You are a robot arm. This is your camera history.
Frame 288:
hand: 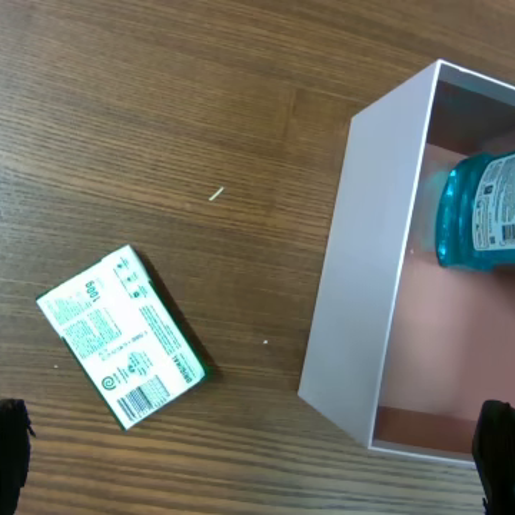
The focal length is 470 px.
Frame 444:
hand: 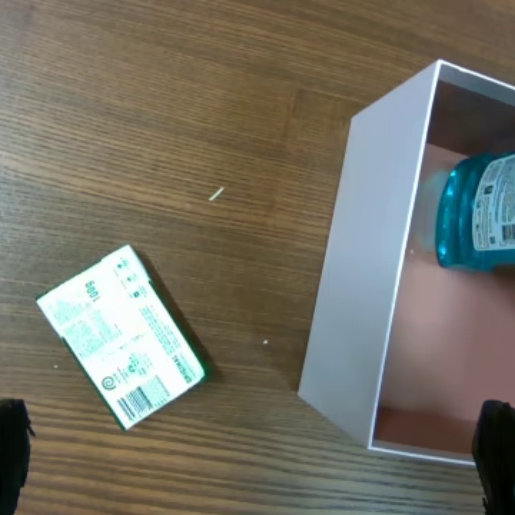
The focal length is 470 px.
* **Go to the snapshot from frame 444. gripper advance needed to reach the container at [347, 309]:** 15 cm
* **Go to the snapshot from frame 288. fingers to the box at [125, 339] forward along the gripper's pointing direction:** 13 cm
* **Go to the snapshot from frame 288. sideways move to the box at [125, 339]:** 7 cm left
